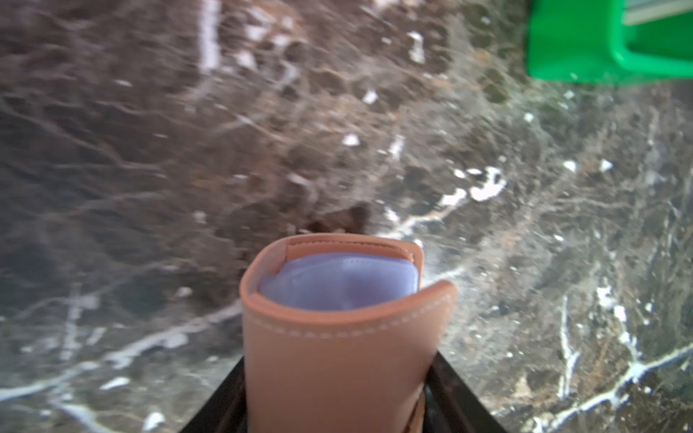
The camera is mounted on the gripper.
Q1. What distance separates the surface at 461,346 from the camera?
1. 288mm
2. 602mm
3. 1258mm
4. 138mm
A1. 4

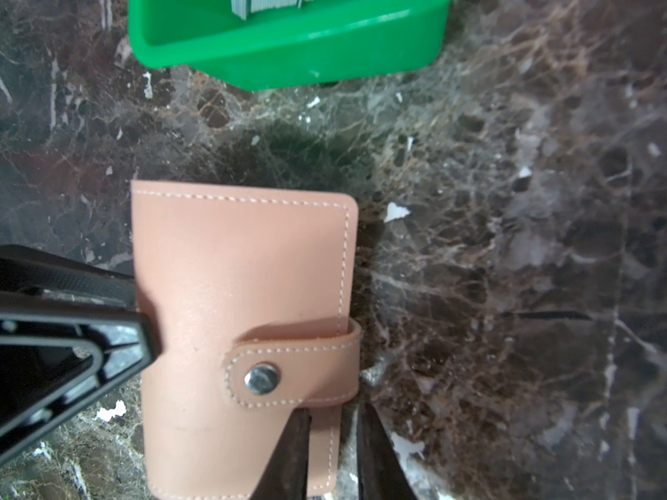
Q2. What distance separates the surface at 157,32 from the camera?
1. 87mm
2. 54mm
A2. 1

